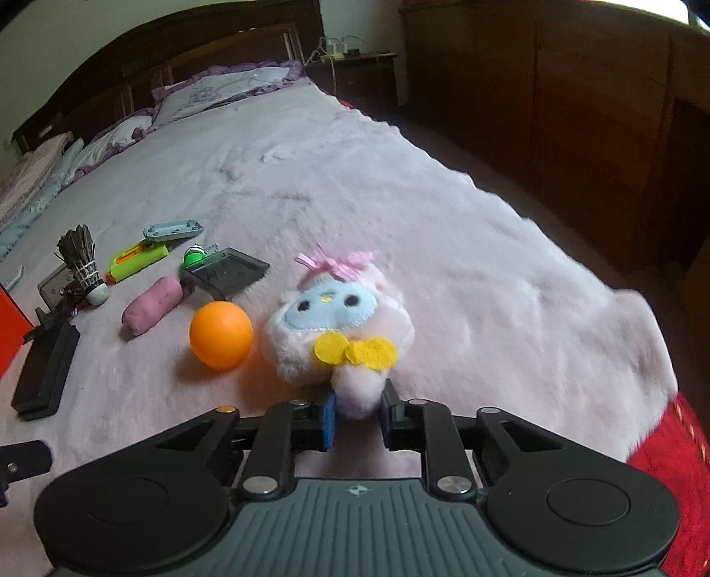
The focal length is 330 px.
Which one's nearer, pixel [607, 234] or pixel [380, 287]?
Pixel [380, 287] is nearer.
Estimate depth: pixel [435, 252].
238 mm.
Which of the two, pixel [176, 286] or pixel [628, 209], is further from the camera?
I'd go with pixel [628, 209].
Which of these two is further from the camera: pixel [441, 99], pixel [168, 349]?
Pixel [441, 99], by depth.
